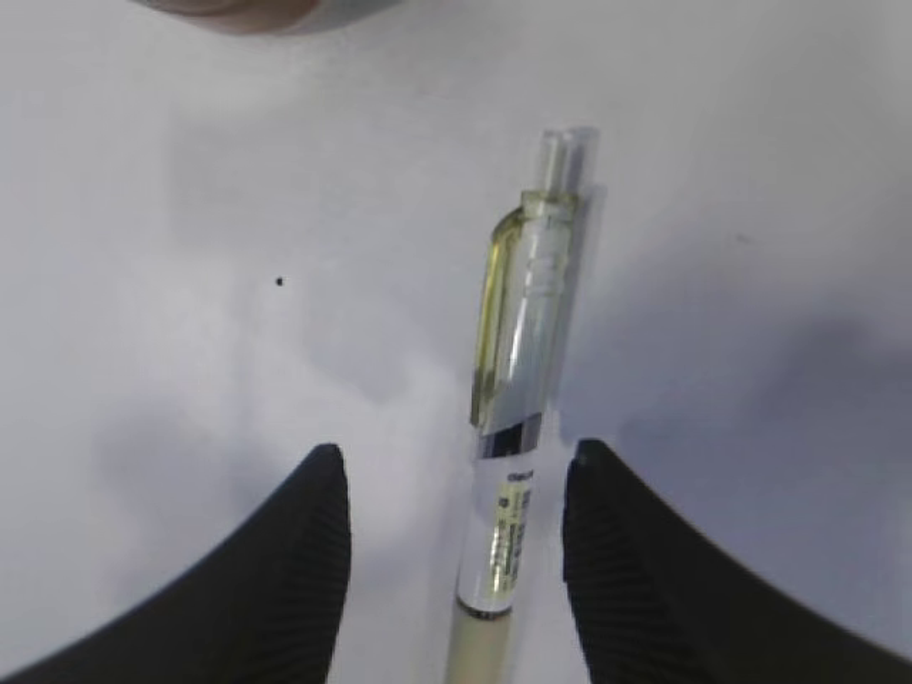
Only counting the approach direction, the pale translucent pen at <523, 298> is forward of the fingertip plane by 2.4 cm.
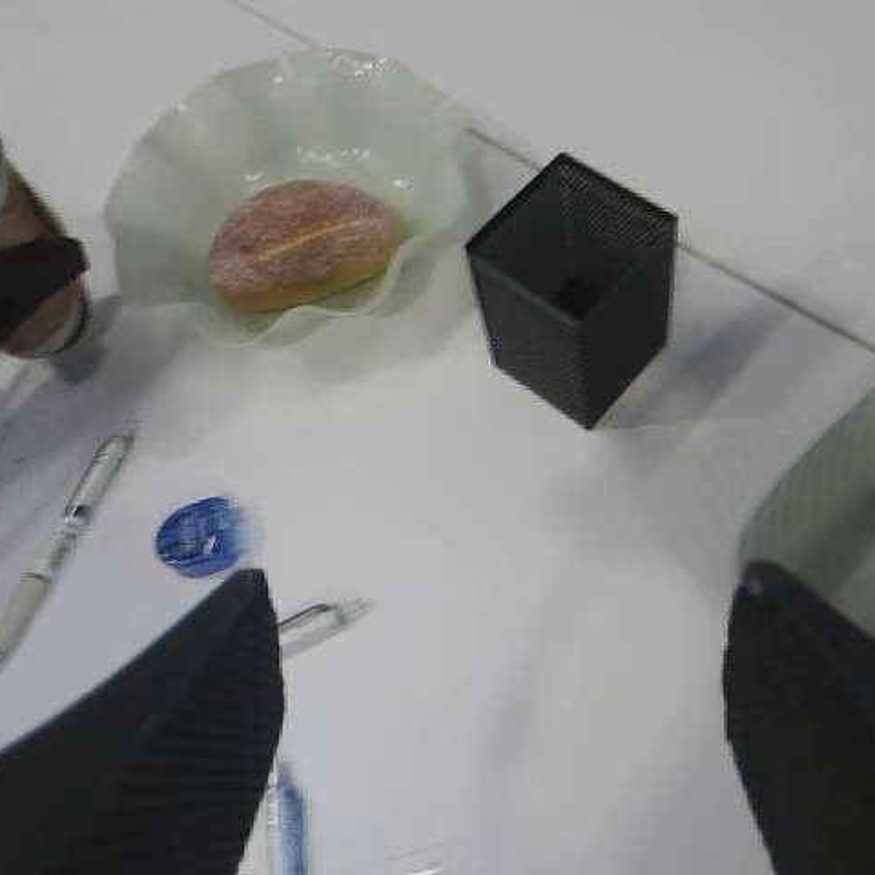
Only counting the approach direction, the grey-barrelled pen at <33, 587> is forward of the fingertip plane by 30.0 cm.
